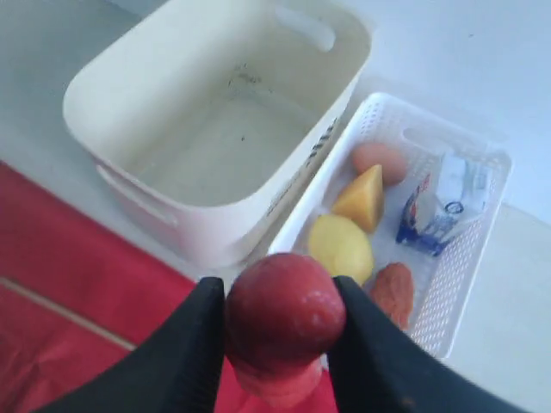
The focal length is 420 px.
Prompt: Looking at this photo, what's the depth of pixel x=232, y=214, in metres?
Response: Around 0.297 metres.

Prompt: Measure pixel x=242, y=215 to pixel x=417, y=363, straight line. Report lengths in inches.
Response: Around 9.3 inches.

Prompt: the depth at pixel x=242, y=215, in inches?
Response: Around 12.0 inches.

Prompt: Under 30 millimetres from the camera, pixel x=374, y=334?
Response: Nope.

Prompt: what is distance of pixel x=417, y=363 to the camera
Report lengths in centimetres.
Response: Around 7.4 centimetres.

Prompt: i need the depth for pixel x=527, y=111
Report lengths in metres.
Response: Around 0.371 metres.

